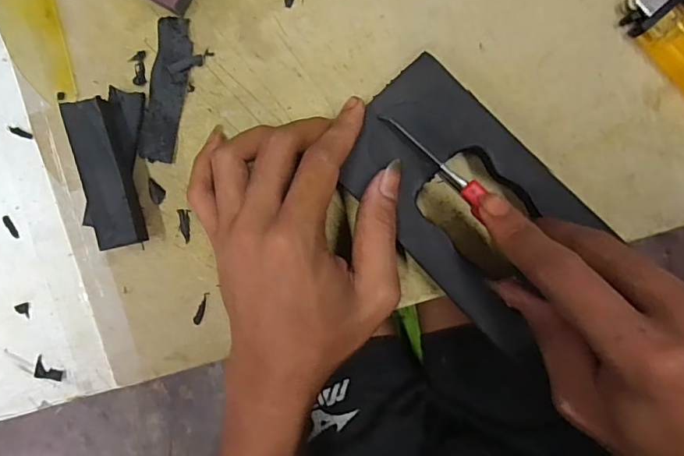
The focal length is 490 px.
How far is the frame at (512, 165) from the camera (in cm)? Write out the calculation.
Opposite edges: (344, 163), (534, 347)
True size ≈ 13.5 cm
Size in pixels = √((534 - 344)² + (347 - 163)²) = 264 px
Depth = focal length × true size / size in pixels = 490 × 13.5 / 264 = 25.1 cm
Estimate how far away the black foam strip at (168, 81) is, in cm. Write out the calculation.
Opposite edges: (184, 18), (161, 162)
True size ≈ 8.5 cm
Size in pixels = √((184 - 161)² + (162 - 18)²) = 146 px
Depth = focal length × true size / size in pixels = 490 × 8.5 / 146 = 28.5 cm
